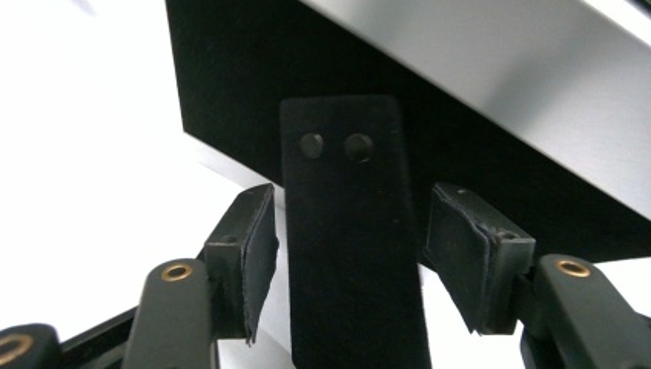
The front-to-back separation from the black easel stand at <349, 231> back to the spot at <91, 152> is 75 mm.
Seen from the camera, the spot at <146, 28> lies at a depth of 215 mm.
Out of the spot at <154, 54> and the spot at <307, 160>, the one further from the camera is the spot at <154, 54>.
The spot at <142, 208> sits 157 mm from the camera.
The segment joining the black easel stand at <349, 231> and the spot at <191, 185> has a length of 117 mm.
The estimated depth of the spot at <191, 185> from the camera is 173 mm.
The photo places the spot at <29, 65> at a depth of 170 mm.
